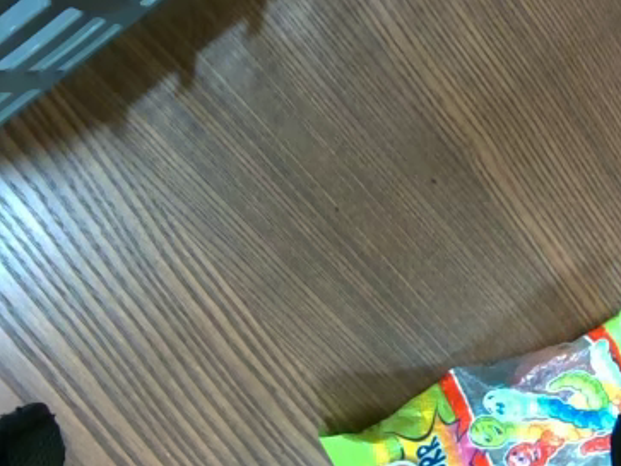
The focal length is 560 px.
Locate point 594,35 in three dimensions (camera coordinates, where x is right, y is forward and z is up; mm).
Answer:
(128, 243, 89)

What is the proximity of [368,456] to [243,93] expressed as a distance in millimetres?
170

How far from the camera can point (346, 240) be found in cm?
25.7

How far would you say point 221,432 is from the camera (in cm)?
27.3

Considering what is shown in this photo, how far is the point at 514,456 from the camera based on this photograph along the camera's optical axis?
0.837 feet

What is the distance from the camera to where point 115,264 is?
0.258m

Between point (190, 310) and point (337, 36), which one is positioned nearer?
point (337, 36)

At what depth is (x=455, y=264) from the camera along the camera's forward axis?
25.9cm

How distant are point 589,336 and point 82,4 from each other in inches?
9.27

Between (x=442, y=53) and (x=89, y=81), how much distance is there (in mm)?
154

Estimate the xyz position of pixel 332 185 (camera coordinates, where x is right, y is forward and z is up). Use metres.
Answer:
(0.010, 0.253, 0.021)

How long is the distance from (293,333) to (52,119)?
14.3 cm

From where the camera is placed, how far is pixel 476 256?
0.259m

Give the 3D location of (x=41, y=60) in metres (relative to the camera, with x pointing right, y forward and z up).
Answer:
(-0.083, 0.177, 0.054)

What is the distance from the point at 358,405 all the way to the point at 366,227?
0.290 ft

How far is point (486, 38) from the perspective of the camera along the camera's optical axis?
24.2 centimetres

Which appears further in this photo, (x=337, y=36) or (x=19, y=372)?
(x=19, y=372)

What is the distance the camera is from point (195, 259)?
10.16 inches

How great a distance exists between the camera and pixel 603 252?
25.9 centimetres

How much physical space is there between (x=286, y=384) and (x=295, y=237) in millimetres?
72
